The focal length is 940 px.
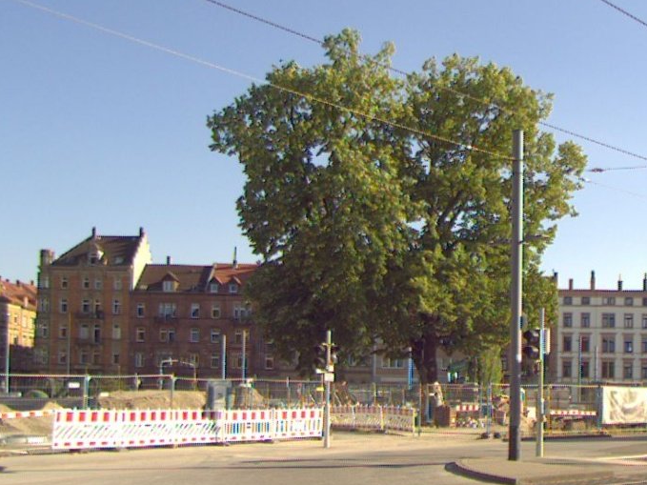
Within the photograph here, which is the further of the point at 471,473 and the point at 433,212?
the point at 433,212

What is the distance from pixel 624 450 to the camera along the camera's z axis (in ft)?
71.8

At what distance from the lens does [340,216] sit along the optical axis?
156 feet

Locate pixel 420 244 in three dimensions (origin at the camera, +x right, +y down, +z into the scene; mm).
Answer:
(5125, 78, 49037)

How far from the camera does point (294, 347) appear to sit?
5485 cm

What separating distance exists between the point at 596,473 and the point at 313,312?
35.2 metres

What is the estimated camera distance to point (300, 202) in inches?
1939

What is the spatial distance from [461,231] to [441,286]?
6.11m

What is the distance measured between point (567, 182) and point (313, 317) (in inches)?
753

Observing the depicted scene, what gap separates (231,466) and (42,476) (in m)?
3.62

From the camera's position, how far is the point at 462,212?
5481 cm

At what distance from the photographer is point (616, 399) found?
1543 inches

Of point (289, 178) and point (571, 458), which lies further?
point (289, 178)

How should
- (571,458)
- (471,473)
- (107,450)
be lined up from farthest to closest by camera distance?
(107,450)
(571,458)
(471,473)

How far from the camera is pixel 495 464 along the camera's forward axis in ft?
54.9

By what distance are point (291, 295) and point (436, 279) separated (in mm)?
8261

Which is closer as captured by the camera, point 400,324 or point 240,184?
point 400,324

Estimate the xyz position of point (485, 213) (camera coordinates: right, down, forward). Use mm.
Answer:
(9313, -1584, 53612)

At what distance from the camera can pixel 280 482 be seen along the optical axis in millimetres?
14540

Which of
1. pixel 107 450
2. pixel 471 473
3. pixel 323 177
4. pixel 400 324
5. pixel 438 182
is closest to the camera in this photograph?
pixel 471 473

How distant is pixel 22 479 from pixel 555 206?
49285mm

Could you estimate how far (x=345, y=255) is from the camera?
1907 inches

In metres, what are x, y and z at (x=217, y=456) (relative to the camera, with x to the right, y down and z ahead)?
(-2.42, 4.72, 21.45)
